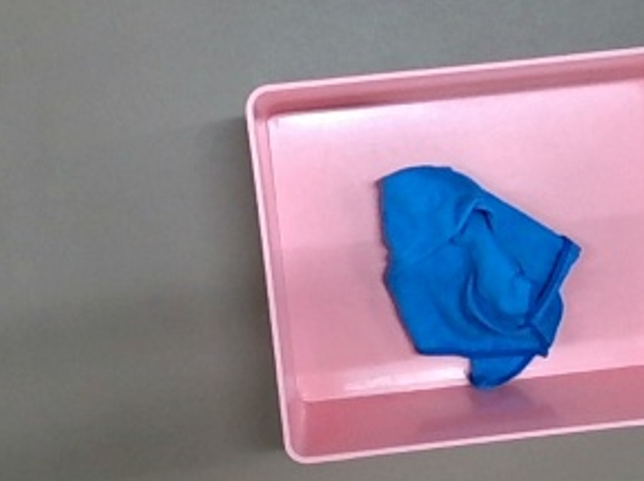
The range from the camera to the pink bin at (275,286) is 0.587 m.
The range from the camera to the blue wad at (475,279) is 0.621 m.
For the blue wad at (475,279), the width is 0.146 m.
